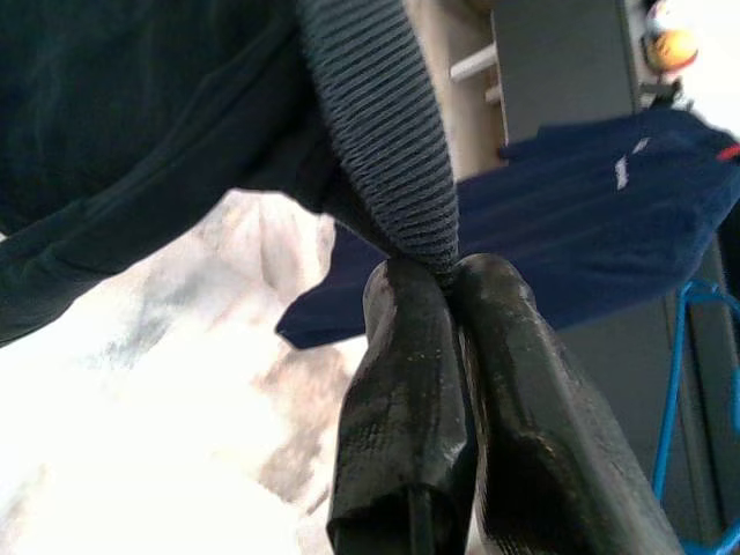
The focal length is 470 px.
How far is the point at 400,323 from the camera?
68 mm

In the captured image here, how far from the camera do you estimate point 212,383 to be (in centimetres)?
81.3

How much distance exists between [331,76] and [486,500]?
0.068 metres

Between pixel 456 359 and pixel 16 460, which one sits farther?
pixel 16 460

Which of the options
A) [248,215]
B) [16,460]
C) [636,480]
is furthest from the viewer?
[248,215]

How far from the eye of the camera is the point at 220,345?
0.832m

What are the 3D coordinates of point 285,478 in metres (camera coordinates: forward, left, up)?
(0.907, 0.172, -0.412)

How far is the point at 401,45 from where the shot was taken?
74mm

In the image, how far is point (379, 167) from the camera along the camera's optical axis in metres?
0.081

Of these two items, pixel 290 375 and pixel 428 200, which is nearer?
pixel 428 200

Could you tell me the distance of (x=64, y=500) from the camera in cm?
63.3

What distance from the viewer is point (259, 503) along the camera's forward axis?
860mm

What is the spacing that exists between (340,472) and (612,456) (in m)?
0.033

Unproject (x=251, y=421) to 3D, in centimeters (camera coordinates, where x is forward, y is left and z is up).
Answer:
(86.4, 22.6, -28.6)

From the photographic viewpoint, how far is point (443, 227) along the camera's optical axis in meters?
0.085

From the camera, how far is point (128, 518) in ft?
2.267

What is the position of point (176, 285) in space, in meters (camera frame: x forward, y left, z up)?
(0.782, 0.332, -0.028)

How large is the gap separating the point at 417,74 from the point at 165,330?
0.779 metres

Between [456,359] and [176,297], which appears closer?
[456,359]

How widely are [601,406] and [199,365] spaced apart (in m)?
0.821

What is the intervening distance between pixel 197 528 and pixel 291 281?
0.475m

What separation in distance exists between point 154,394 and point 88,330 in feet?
0.473

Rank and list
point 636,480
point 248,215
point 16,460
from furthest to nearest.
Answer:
point 248,215 > point 16,460 > point 636,480
